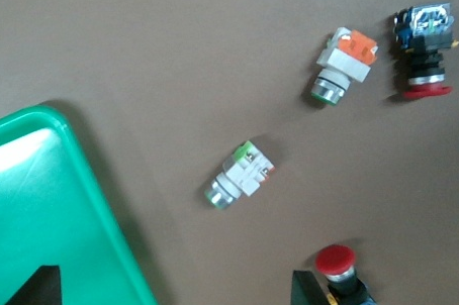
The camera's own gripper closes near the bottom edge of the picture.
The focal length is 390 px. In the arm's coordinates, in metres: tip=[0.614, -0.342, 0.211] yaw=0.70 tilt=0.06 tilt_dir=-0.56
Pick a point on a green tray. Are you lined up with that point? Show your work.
Green tray: at (3, 201)
Spot straight below the gripper: (186, 176)
Gap right in the picture ~ -0.176 m
Gap up in the picture ~ -0.020 m
Picture right, in the arm's axes = (cos(yaw), sin(yaw)) = (cos(0.70), sin(0.70)) = (0.765, 0.644)
Picture up, in the arm's axes = (-sin(yaw), cos(yaw)) = (-0.644, 0.765)
Move = gap right * picture right + gap up * picture up = -0.176 * (0.765, 0.644) + (-0.020) * (-0.644, 0.765) = (-0.122, -0.129) m
Target = tip + move = (0.614, -0.342) + (-0.122, -0.129) = (0.492, -0.471) m
Distance to move = sqrt((-0.122)**2 + (-0.129)**2) = 0.178 m
Lined up (within 0.02 m)? 0.178 >= 0.02, so no
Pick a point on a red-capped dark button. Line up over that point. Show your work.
Red-capped dark button: at (336, 259)
Spot straight below the gripper: (186, 176)
Gap right in the picture ~ 0.142 m
Gap up in the picture ~ -0.080 m
Picture right, in the arm's axes = (cos(yaw), sin(yaw)) = (cos(0.70), sin(0.70)) = (0.765, 0.644)
Picture up, in the arm's axes = (-sin(yaw), cos(yaw)) = (-0.644, 0.765)
Move = gap right * picture right + gap up * picture up = 0.142 * (0.765, 0.644) + (-0.080) * (-0.644, 0.765) = (0.160, 0.030) m
Target = tip + move = (0.614, -0.342) + (0.160, 0.030) = (0.774, -0.312) m
Distance to move = sqrt(0.160**2 + 0.030**2) = 0.163 m
Lined up to begin with (within 0.02 m)? 0.163 >= 0.02, so no
